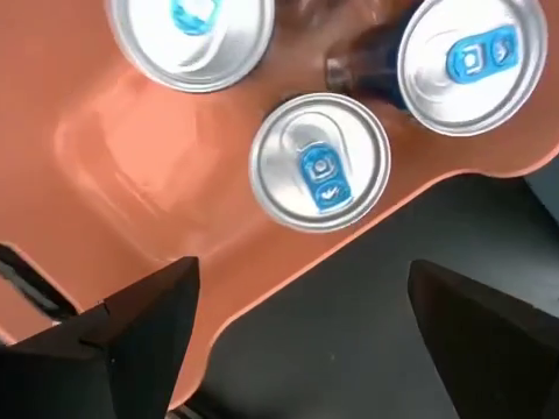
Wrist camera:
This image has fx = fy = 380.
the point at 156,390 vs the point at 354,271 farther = point at 354,271
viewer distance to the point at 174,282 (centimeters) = 8.5
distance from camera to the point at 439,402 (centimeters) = 34.9
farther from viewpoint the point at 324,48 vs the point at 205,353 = point at 324,48
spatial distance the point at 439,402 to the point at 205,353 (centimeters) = 25.7
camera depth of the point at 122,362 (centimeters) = 6.3
